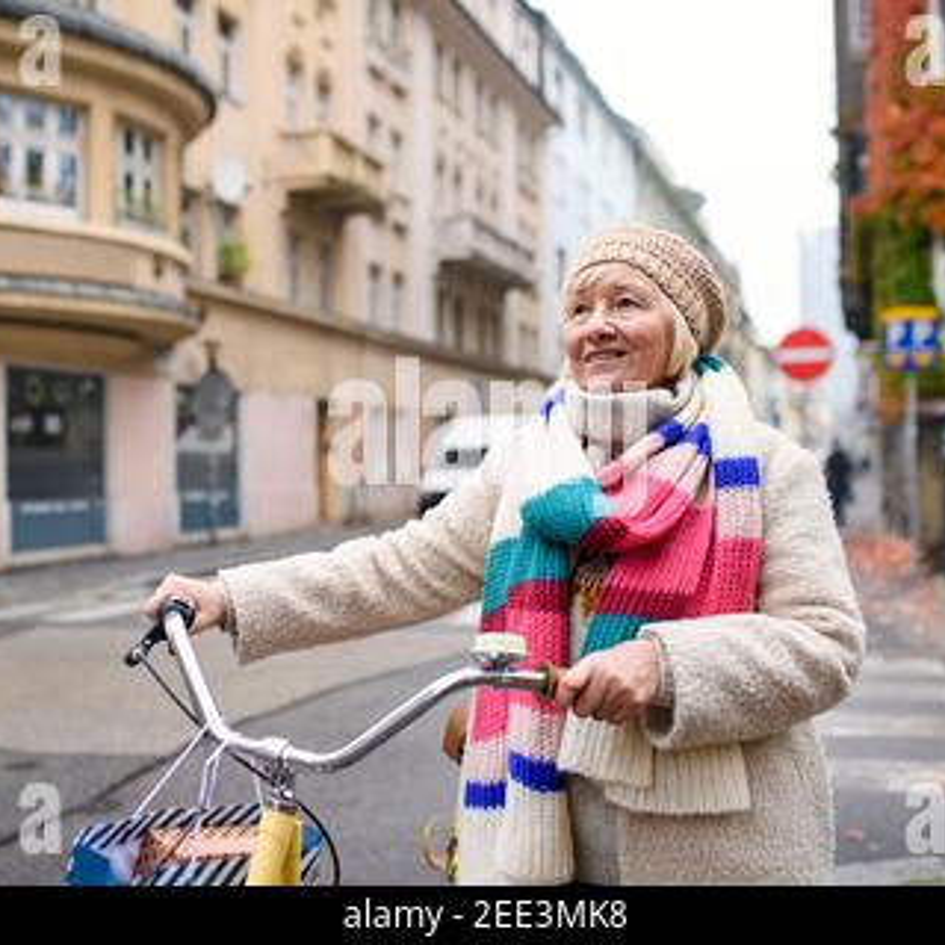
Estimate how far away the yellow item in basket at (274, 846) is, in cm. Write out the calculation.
Edges: (274, 807), (274, 886)
Real size ≈ 10.5 cm
Size in pixels = 886 − 807 = 79 px
Focal length ≈ 1230 px
Depth = focal length × real size / size in pixels = 1230 × 10.5 / 79 = 163.5 cm
